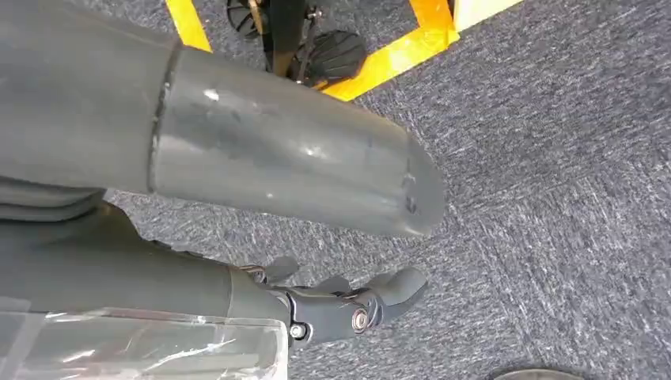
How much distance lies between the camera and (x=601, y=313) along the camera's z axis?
1.815 ft

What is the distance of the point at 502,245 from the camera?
0.59 metres

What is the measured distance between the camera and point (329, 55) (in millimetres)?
645

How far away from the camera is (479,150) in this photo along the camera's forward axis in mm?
593

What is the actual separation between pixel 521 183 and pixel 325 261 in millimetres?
382

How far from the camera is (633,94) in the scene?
0.53 meters

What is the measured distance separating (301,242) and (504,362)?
424 millimetres

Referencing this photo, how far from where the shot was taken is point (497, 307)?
1.947ft

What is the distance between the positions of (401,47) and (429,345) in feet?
1.80

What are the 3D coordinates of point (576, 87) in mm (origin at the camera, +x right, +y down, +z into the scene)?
(390, -171, 551)

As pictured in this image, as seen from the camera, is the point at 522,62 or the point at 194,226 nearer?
the point at 522,62

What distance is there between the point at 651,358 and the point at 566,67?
0.48 meters

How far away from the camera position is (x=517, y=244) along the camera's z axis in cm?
58.2

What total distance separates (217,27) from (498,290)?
2.522 ft

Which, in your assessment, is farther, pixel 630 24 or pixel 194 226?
pixel 194 226

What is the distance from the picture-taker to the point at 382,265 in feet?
2.13

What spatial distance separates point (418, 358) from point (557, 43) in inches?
23.45

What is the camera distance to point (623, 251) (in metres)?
0.54

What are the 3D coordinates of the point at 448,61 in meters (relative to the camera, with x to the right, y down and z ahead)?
(0.198, -0.232, 0.603)

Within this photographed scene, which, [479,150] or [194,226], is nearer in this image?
[479,150]

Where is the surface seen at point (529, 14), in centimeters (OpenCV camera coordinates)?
(32.2, -29.7, 56.5)
